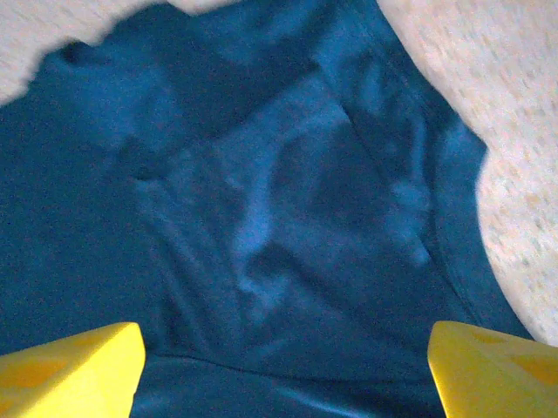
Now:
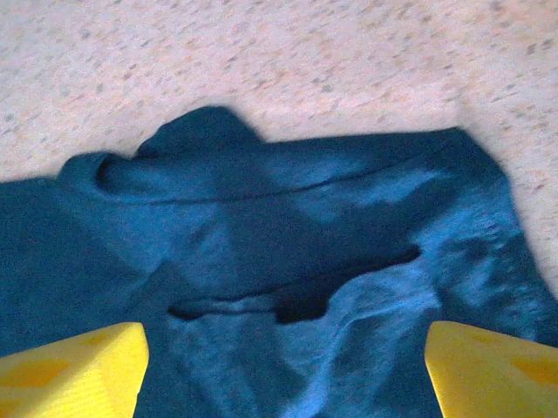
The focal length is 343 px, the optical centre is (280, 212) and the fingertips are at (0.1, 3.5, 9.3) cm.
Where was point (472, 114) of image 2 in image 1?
out of view
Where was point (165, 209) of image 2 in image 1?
[120, 81]
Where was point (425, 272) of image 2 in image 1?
[327, 85]
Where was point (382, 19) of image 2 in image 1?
out of view
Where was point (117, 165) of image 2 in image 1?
[81, 48]
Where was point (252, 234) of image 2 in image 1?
[190, 90]
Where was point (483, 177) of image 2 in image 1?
out of view
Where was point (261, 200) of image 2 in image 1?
[193, 57]
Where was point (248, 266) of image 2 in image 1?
[192, 119]
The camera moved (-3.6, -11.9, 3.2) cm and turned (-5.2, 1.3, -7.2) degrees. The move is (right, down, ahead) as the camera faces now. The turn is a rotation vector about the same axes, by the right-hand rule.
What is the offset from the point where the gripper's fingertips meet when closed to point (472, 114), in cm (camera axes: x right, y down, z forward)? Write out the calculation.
Match in image 1: out of view, so can't triangulate
Depth by eye ≈ 16.4 cm
Right of the camera = (x − centre x) × depth / focal length = (472 − 280) × 16.4 / 343 = 9.2 cm
Down from the camera = (y − centre y) × depth / focal length = (114 − 212) × 16.4 / 343 = -4.7 cm
Offset = (right, down, depth) − fingertips = (9.2, -4.7, 16.4) − (0.1, 3.5, 9.3) = (9.1, -8.2, 7.1) cm
Would the fingertips close on that exact spot? no
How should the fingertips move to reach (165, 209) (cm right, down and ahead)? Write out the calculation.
Match in image 1: (120, 81)
Lens distortion: small
Without the rotation = (120, 81) rotated by (5.2, -1.3, 7.2) degrees = (124, 21)
Shift in y = 21 − 209 = -188 px
Pixels from centre = 21 − 212 = -191 px
Depth = (focal length × move down − pixels from centre × move ahead) / shift = (343 × (-11.9) − (-191) × 3.2) / (-188) = (-4081.7 − (-611.2)) / (-188) = -3470.5 / (-188) = 18.5 cm
Right of the camera = (x − centre x) × depth / focal length = (165 − 280) × 18.5 / 343 = -6.2 cm
Down from the camera = (y − centre y) × depth / focal length = (209 − 212) × 18.5 / 343 = -0.2 cm
Offset = (right, down, depth) − fingertips = (-6.2, -0.2, 18.5) − (0.1, 3.5, 9.3) = (-6.3, -3.7, 9.2) cm
Would the fingertips close on that exact spot? no
